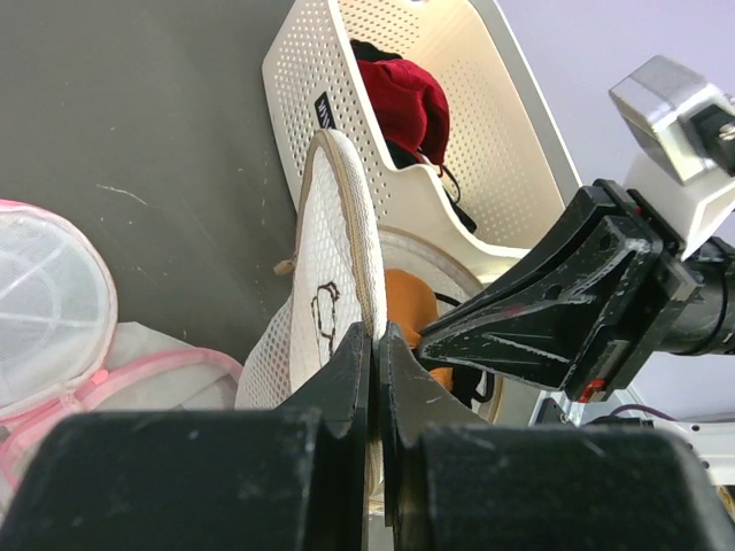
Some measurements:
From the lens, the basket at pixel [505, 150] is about 57 cm away.
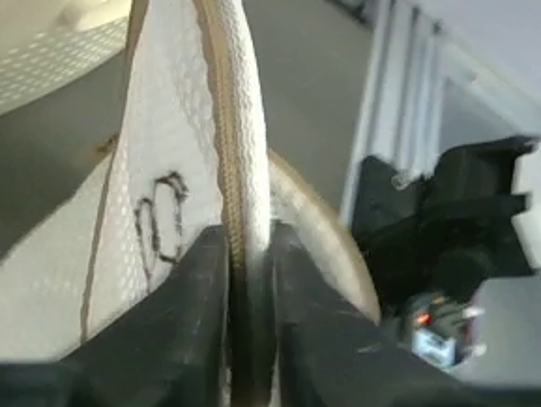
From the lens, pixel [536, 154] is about 46 cm away.
